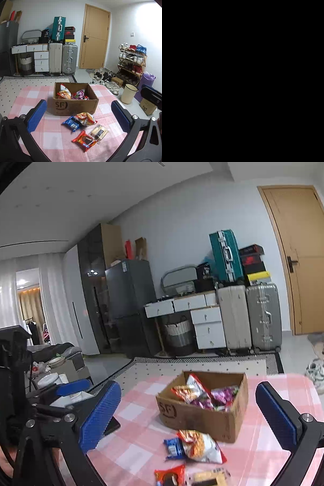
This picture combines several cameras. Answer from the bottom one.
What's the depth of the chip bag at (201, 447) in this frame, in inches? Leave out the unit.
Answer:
9.1
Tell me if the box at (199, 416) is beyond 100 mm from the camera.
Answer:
yes
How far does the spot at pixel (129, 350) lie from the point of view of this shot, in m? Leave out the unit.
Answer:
2.423
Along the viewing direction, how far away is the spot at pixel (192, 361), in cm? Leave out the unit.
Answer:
182.9
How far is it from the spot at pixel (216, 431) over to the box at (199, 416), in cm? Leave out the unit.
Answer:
5.3
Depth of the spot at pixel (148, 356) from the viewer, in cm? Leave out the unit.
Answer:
224.4
